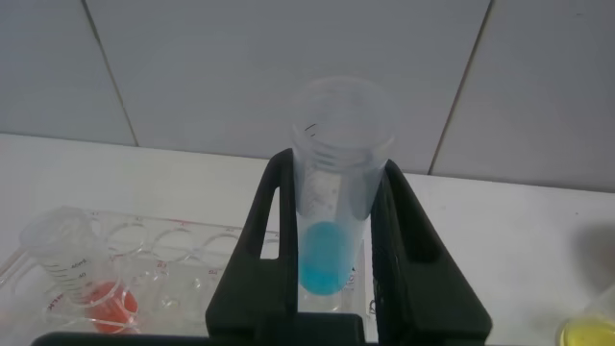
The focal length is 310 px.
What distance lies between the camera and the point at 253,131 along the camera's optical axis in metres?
0.40

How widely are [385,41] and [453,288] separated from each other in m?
0.29

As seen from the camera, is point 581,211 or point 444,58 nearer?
point 444,58

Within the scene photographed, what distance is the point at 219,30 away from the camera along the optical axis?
322mm

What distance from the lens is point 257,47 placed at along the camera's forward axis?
32.9cm

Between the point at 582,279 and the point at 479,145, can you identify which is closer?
the point at 582,279

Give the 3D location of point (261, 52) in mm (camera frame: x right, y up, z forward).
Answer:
(-46, 132, 331)

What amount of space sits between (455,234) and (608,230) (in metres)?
0.17

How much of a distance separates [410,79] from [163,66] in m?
0.28

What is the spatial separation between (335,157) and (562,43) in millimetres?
326

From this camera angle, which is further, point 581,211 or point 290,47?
point 581,211

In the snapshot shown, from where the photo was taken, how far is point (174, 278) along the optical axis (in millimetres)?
219

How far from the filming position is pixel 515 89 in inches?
12.71

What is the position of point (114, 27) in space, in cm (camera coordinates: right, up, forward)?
(-20.4, 16.0, 33.1)

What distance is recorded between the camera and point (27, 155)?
1.364 feet

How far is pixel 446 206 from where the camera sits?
0.36 m

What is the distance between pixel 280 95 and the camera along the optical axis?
36.0 centimetres
